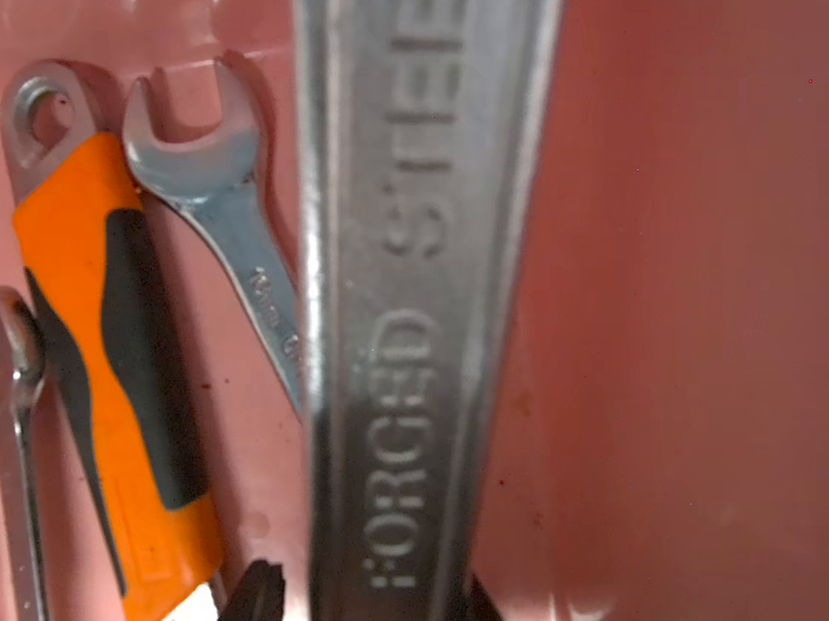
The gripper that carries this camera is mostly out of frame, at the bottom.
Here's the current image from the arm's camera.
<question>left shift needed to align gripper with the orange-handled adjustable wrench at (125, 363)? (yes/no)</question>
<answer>Yes</answer>
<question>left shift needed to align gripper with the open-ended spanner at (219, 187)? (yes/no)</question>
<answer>Yes</answer>
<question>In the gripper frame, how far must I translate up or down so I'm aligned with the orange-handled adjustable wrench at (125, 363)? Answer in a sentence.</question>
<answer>The up/down offset of the orange-handled adjustable wrench at (125, 363) from the tool axis, in the tool frame, is 1.0 in up.</answer>
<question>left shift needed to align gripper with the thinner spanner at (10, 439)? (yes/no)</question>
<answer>Yes</answer>
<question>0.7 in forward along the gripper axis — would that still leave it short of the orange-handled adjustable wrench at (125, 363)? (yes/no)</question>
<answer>Yes</answer>
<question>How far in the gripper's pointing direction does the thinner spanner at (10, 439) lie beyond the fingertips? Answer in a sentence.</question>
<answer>The thinner spanner at (10, 439) lies ahead of the gripper tips, along the gripper axis, by 1.2 in.</answer>
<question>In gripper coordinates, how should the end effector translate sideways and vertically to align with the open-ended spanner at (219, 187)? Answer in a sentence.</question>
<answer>To center the open-ended spanner at (219, 187) on the tool axis, the gripper moves 1.2 in left and 2.3 in up.</answer>
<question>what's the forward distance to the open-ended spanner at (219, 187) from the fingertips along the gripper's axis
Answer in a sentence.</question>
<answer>In the gripper's forward direction, the gap from the tips to the open-ended spanner at (219, 187) measures 2.2 in.</answer>
